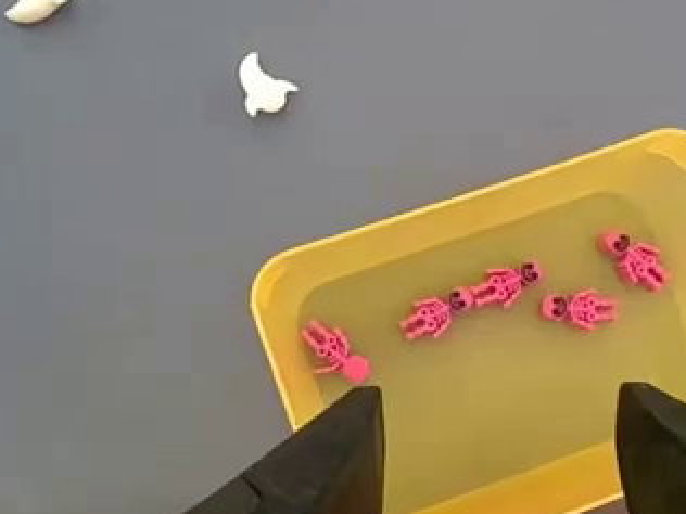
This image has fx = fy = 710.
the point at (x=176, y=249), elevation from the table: 0 mm
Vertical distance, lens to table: 323 mm
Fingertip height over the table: 214 mm
